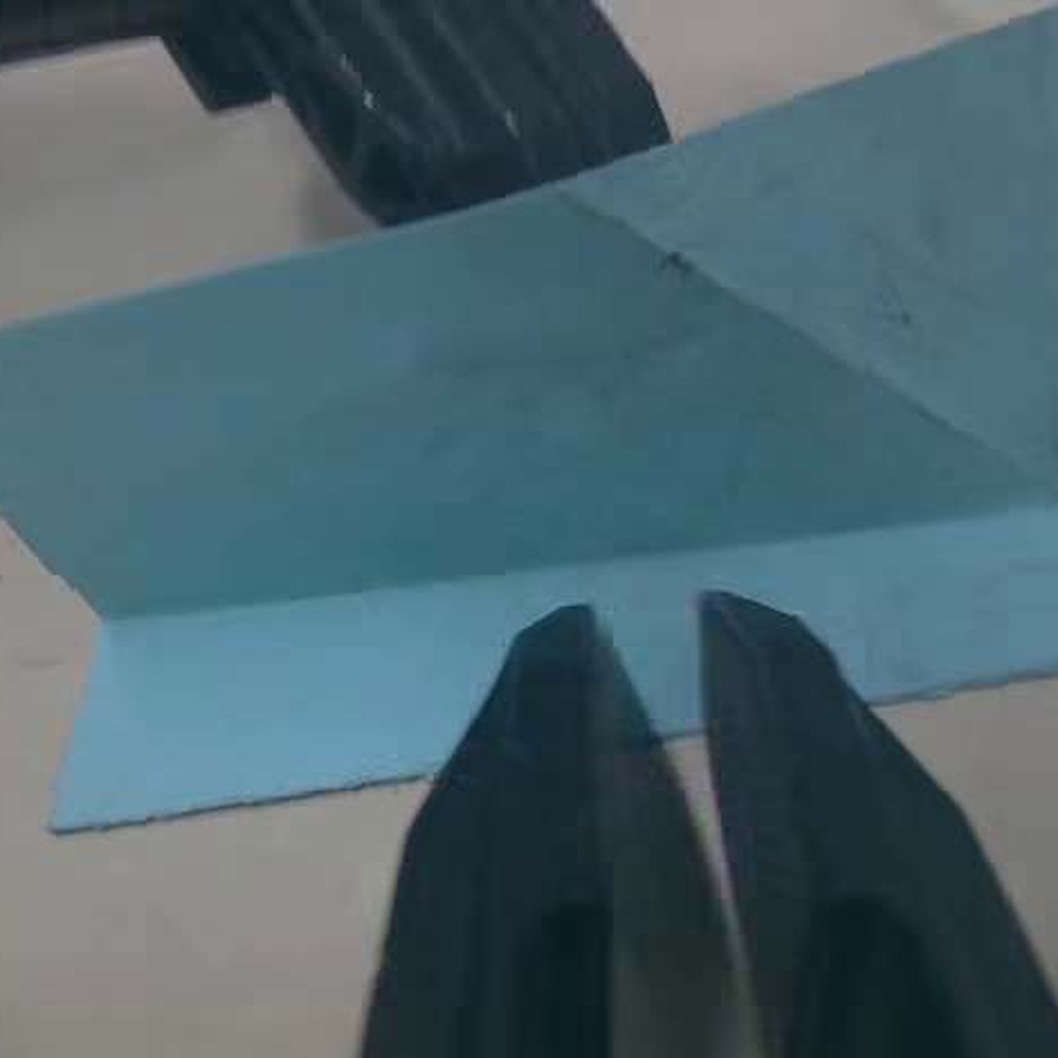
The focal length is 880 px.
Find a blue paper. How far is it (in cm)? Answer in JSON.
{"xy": [879, 358], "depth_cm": 10.1}
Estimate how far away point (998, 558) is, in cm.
10.6
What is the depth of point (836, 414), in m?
0.103
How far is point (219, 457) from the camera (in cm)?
10.0
